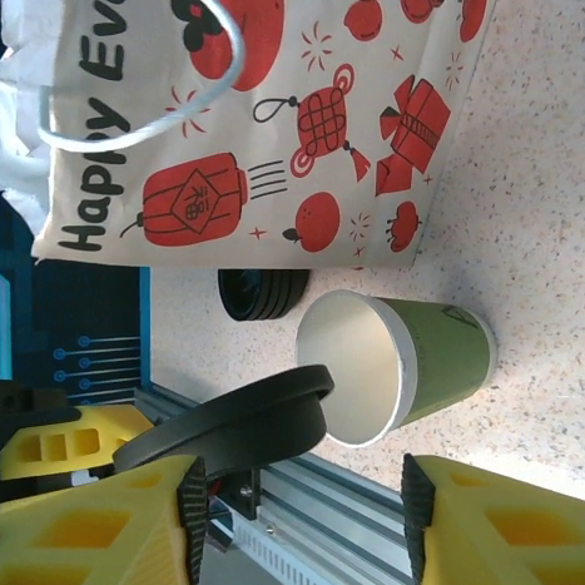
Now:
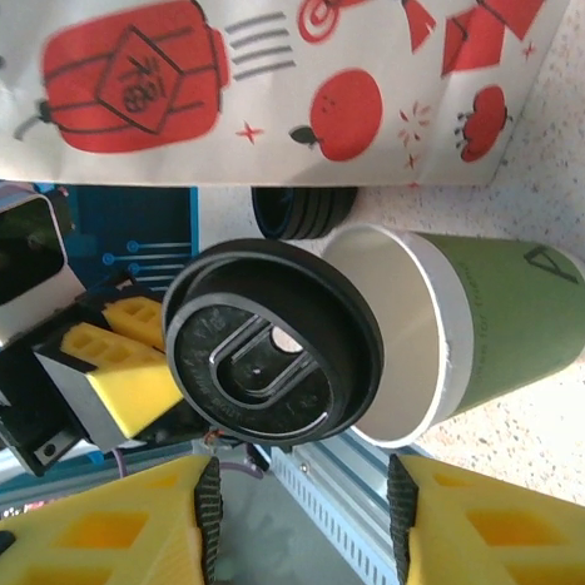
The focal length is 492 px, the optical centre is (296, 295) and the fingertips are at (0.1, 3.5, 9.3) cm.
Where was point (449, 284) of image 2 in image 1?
[398, 325]
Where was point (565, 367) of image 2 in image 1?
[475, 391]
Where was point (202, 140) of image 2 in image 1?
[227, 238]
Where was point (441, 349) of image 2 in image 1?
[398, 365]
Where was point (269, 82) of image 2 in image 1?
[271, 200]
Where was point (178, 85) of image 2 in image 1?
[217, 203]
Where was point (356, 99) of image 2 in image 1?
[324, 211]
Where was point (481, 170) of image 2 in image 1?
[404, 258]
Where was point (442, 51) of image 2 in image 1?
[375, 181]
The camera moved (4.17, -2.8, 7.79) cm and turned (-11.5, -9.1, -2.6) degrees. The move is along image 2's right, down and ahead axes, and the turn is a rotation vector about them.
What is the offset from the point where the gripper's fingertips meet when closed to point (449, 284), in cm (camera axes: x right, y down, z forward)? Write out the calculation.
In image 1: (398, 325)
Lens distortion: small
Without the rotation = (398, 325) rotated by (11.5, 9.1, 2.6) degrees = (485, 231)
Shift in y = 231 - 284 = -53 px
Pixels from centre = 231 - 295 = -64 px
Depth = (focal length · move down - pixels from centre · move ahead) / shift = (492 · (-2.8) - (-64) · 7.79) / (-53) = (-1377.6 - (-498.56)) / (-53) = -879.04 / (-53) = 16.6 cm
Right of the camera = (x - centre x) · depth / focal length = (449 - 296) · 16.6 / 492 = 5.2 cm
Down from the camera = (y - centre y) · depth / focal length = (284 - 295) · 16.6 / 492 = -0.4 cm
From the fingertips = (right, down, depth) - fingertips = (5.2, -0.4, 16.6) - (0.1, 3.5, 9.3) = (5.1, -3.9, 7.3) cm
If I closed now, would that point be between the fingertips? no
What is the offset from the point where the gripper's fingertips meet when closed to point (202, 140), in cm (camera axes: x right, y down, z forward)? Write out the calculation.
In image 1: (227, 238)
Lens distortion: small
Without the rotation = (227, 238) rotated by (11.5, 9.1, 2.6) degrees = (310, 134)
Shift in x = 310 - 202 = 108 px
Pixels from centre = 310 - 296 = 14 px
Depth = (focal length · move right - pixels from centre · move ahead) / shift = (492 · 4.17 - 14 · 7.79) / 108 = (2051.64 - 109.06) / 108 = 1942.58 / 108 = 18.0 cm
Right of the camera = (x - centre x) · depth / focal length = (202 - 296) · 18.0 / 492 = -3.4 cm
Down from the camera = (y - centre y) · depth / focal length = (140 - 295) · 18.0 / 492 = -5.7 cm
From the fingertips = (right, down, depth) - fingertips = (-3.4, -5.7, 18.0) - (0.1, 3.5, 9.3) = (-3.5, -9.2, 8.7) cm
If I closed now, would that point be between the fingertips? no
